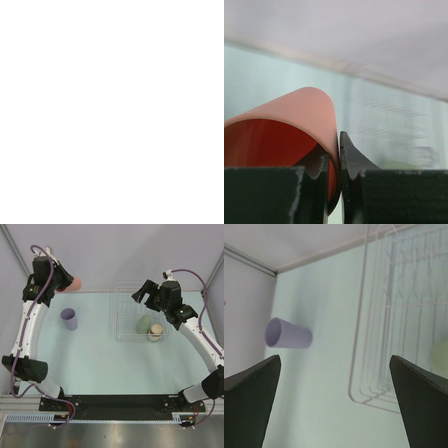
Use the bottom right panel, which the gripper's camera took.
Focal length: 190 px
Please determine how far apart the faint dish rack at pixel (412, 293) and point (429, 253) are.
9.4 centimetres
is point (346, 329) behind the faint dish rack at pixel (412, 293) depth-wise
yes
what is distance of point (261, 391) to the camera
11.3 centimetres
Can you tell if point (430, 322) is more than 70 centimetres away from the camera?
no
